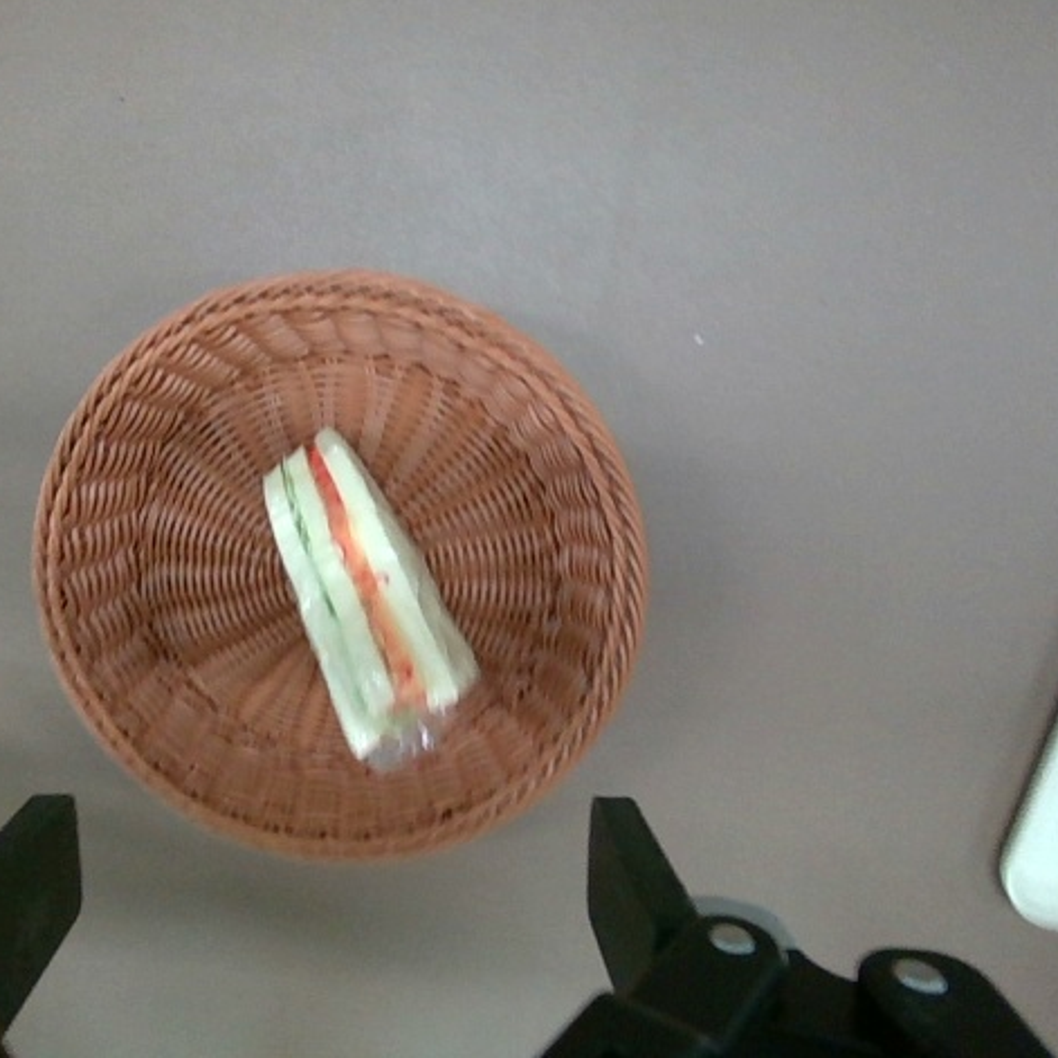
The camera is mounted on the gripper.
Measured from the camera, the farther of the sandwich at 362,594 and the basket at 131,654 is the basket.
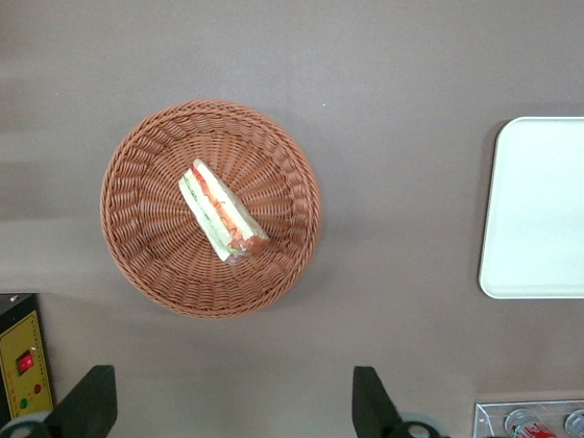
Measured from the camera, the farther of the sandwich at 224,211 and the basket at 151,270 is the basket.
